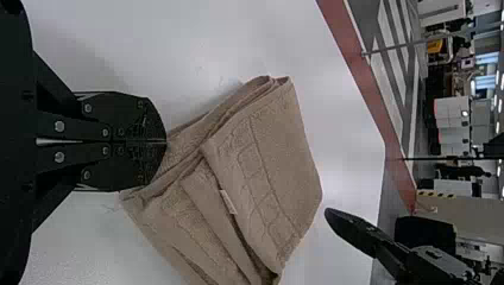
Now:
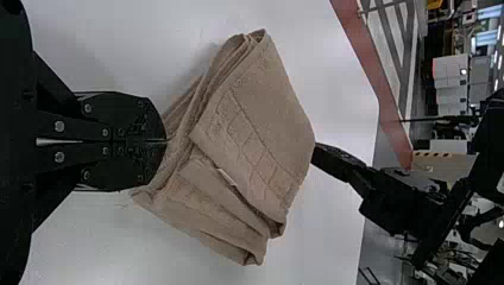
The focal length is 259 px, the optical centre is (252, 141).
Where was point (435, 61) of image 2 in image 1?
[436, 101]
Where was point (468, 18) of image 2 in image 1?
[467, 63]
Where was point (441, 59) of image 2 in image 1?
[442, 101]
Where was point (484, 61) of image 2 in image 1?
[484, 104]
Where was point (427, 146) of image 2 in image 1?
[431, 186]
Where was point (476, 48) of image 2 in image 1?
[475, 91]
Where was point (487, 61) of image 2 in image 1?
[488, 104]
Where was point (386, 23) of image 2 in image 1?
[389, 64]
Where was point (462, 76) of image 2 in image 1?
[464, 118]
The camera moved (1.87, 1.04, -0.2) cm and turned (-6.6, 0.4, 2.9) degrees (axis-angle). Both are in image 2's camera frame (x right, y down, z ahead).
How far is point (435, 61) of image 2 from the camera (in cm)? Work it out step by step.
Same point in image 1: (436, 101)
Lens distortion: small
Without the rotation = (436, 101) rotated by (6.6, -0.4, -2.9) degrees = (435, 61)
Shift in x = 435 - 435 = 0 px, too small to triangulate
Estimated depth ≈ 645.3 cm
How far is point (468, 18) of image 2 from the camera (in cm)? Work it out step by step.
Same point in image 1: (467, 63)
Lens distortion: small
Without the rotation = (467, 63) rotated by (6.6, -0.4, -2.9) degrees = (468, 18)
Shift in x = 468 - 468 = 0 px, too small to triangulate
Estimated depth ≈ 616.4 cm
